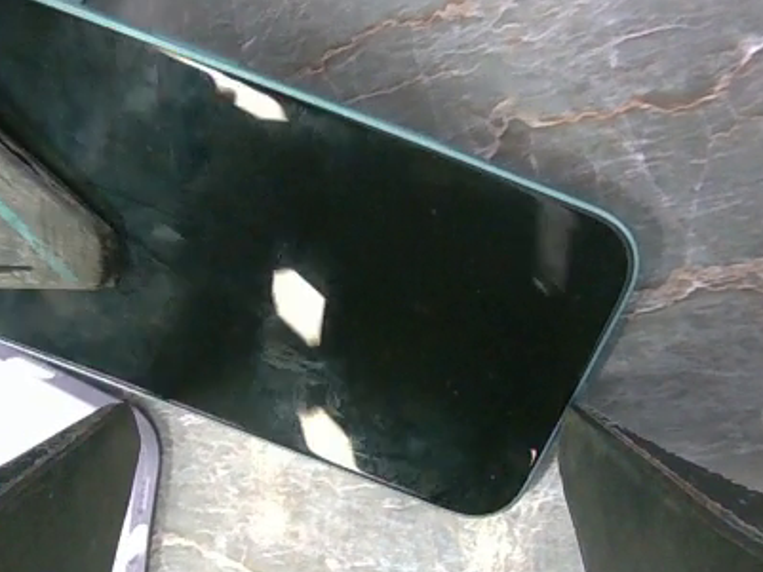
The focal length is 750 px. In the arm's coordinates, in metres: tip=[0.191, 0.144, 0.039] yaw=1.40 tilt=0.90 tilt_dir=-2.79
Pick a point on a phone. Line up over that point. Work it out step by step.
Phone: at (356, 295)
Spot straight below the gripper: (360, 415)
Gap right in the image ~ 0.003 m
Gap up in the image ~ 0.025 m
Image right, in the arm's axes = (cos(yaw), sin(yaw)) = (cos(1.40), sin(1.40)) = (0.170, 0.985)
Image up, in the arm's axes = (-sin(yaw), cos(yaw)) = (-0.985, 0.170)
Move = gap right * image right + gap up * image up = 0.003 * (0.170, 0.985) + 0.025 * (-0.985, 0.170) = (-0.024, 0.007) m
Goal = tip + move = (0.191, 0.144) + (-0.024, 0.007) = (0.167, 0.151) m
Distance to move = sqrt((-0.024)**2 + 0.007**2) = 0.025 m
Lined up already (within 0.02 m)? 0.025 >= 0.02, so no
